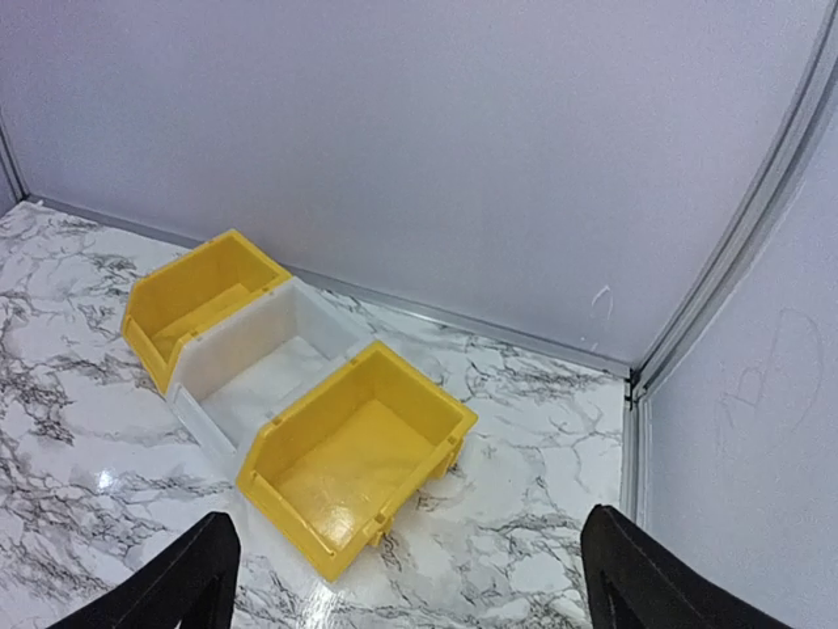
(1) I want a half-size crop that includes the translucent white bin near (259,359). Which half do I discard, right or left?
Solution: right
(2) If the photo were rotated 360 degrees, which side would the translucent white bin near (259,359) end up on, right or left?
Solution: left
